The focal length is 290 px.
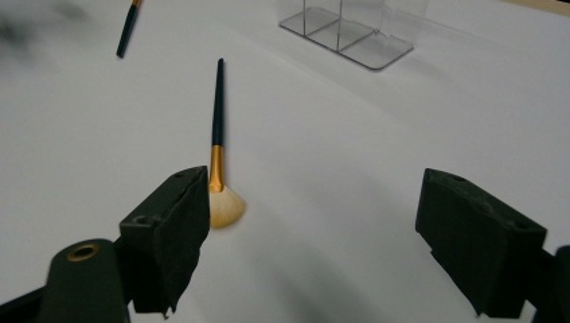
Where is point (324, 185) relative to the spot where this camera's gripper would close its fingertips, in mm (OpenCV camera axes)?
(14, 7, 57)

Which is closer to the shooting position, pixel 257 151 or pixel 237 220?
pixel 237 220

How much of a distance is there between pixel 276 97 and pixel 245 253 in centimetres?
12.5

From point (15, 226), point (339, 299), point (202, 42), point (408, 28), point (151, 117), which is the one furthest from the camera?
point (202, 42)

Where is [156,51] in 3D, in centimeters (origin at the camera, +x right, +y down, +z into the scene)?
(-12.9, -11.0, 29.2)

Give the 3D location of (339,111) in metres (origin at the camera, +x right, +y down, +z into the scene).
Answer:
(0.039, -0.036, 0.210)

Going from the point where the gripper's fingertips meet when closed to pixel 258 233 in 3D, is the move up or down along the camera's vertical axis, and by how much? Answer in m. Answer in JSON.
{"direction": "down", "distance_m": 0.031}

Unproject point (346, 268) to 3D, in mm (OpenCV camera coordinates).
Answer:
(29, 50, 137)

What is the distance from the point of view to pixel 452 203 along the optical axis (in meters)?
0.080

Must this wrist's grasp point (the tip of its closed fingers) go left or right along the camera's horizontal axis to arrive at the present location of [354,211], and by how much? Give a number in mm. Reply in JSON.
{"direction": "right", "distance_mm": 28}

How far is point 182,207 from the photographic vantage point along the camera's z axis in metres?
0.075

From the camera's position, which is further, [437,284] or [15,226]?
[15,226]

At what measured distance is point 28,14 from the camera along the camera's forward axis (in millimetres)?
377

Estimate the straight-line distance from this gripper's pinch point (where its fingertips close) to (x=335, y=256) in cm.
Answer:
5.1

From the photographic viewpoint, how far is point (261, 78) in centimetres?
24.4

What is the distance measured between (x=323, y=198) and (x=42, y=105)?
0.830 feet

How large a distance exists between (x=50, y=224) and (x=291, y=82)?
0.186m

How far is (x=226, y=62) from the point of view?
0.266 m

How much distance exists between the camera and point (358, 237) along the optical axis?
14.7 cm

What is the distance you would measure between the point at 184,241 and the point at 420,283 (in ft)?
0.354

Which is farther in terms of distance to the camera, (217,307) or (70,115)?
(70,115)

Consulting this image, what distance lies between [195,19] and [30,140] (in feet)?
0.677

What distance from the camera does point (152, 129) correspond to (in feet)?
0.702

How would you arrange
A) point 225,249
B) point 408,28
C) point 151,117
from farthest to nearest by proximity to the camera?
1. point 408,28
2. point 151,117
3. point 225,249

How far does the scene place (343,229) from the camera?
0.493ft

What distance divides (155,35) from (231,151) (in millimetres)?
207

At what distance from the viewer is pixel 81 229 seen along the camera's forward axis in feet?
0.537
